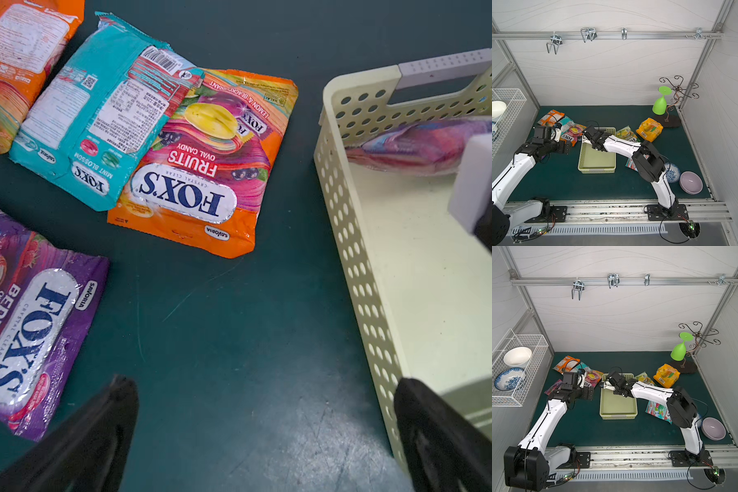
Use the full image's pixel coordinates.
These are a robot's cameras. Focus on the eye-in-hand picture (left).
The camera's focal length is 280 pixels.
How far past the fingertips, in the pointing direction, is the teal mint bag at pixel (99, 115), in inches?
8.1
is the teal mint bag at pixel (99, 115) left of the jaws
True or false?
true
